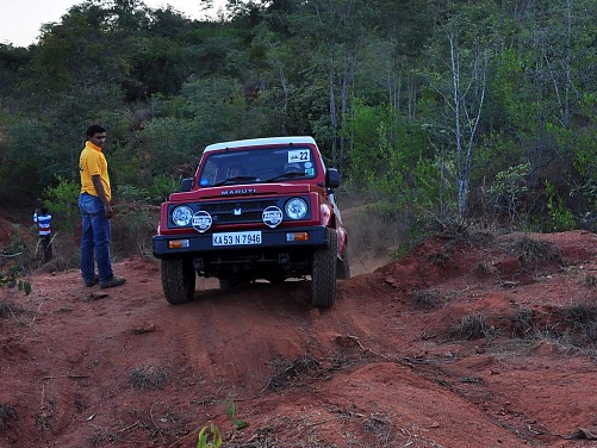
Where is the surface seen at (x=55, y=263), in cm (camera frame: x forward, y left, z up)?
(1311, 415, -68)

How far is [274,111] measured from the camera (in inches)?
999

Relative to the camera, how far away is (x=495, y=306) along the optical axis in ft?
23.4

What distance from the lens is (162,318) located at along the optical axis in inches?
278

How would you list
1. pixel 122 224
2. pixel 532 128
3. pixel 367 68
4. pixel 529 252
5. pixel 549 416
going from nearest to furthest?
pixel 549 416 → pixel 529 252 → pixel 532 128 → pixel 122 224 → pixel 367 68

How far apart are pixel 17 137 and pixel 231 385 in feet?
68.4

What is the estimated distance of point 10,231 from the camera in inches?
868

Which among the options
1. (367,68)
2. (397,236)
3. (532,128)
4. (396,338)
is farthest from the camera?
(367,68)

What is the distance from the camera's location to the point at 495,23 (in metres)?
18.9

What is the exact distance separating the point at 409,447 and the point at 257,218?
3.40 meters

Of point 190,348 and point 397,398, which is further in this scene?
point 190,348

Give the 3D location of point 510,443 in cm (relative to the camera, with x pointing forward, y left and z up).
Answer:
(409, -119, -124)

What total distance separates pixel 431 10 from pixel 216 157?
2384 cm

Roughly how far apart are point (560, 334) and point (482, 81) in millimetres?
9772

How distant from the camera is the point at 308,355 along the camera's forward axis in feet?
19.4

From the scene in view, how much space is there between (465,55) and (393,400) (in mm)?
11658

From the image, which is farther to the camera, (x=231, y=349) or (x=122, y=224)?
(x=122, y=224)

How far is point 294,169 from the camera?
26.6 feet

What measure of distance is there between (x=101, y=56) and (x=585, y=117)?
2089 centimetres

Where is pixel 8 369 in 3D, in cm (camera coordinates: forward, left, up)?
(570, 213, -108)

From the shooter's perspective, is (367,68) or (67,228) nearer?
(67,228)

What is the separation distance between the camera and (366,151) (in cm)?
1648

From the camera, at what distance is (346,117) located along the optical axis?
65.1 ft
